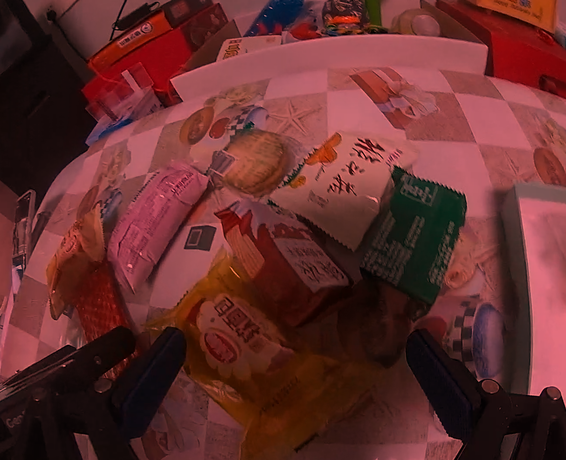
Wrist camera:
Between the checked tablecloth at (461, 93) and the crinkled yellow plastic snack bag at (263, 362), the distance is 0.269 m.
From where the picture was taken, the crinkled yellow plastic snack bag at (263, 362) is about 0.087 m away.
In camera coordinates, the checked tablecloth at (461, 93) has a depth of 0.185 m.
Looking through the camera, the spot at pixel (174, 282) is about 0.173 m away.
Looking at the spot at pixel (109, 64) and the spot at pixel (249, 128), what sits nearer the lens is the spot at pixel (249, 128).
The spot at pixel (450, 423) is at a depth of 0.054 m.
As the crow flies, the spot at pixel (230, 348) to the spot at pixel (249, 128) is 0.176 m.
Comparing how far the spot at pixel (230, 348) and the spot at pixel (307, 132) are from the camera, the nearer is the spot at pixel (230, 348).
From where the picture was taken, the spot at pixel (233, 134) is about 0.230 m away.
